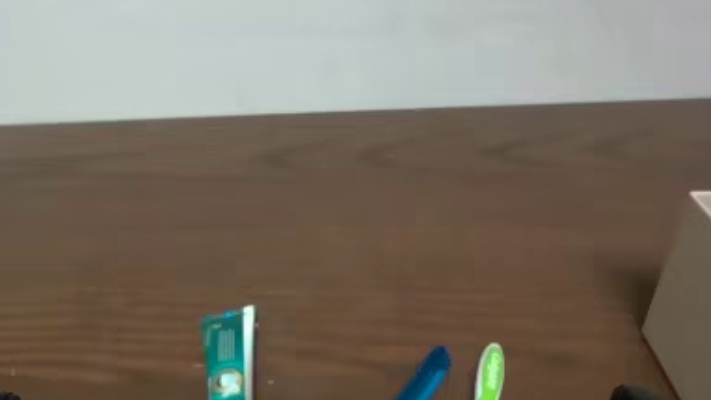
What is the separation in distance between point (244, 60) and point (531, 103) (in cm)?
29.2

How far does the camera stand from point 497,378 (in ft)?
1.03

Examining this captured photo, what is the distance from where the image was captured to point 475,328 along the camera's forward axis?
0.35 meters

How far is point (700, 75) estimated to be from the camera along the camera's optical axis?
0.63 metres

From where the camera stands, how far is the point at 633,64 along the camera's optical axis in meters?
0.62

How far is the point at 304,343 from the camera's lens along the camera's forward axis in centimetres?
34.0

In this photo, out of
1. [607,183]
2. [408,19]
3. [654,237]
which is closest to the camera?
[654,237]

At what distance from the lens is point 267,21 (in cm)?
56.2

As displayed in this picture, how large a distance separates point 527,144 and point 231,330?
1.113ft

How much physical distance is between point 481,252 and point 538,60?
0.894 ft

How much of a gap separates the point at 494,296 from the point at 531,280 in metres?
0.03

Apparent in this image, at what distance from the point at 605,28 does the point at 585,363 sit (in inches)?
14.97

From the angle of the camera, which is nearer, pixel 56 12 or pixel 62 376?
pixel 62 376

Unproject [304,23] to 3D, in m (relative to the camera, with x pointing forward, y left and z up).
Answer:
(0.566, 0.049, 0.166)

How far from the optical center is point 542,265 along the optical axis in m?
0.41

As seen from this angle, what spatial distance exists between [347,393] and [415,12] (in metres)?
0.38

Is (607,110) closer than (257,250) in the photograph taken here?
No

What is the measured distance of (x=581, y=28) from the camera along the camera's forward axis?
1.946 ft

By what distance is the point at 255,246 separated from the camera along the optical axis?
41.9 cm

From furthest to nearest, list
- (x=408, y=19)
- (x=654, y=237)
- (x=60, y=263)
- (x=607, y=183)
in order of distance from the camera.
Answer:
(x=408, y=19) > (x=607, y=183) > (x=654, y=237) > (x=60, y=263)

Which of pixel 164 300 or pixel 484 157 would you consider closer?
pixel 164 300

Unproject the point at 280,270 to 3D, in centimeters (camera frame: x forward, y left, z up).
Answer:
(39.7, 5.1, -4.7)

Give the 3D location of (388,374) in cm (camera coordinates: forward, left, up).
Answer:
(32.1, -1.6, -9.2)
